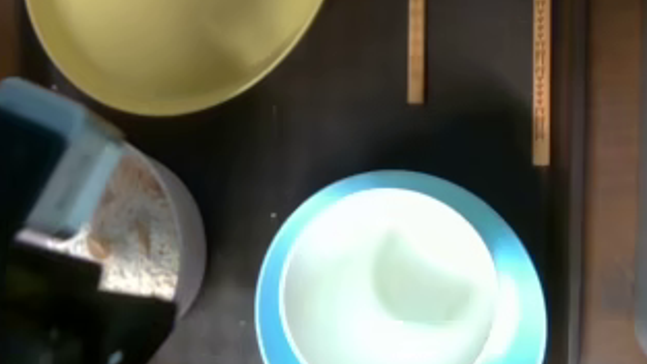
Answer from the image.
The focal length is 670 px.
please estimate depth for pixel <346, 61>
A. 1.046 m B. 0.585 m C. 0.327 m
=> C. 0.327 m
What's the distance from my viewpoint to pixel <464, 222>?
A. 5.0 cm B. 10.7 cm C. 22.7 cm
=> C. 22.7 cm
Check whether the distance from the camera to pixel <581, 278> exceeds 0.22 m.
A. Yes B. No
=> A. Yes
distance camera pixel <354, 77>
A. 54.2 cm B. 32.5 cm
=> B. 32.5 cm
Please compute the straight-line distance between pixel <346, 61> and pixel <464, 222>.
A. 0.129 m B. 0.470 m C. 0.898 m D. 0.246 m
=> A. 0.129 m
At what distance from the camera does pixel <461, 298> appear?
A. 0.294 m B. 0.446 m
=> A. 0.294 m
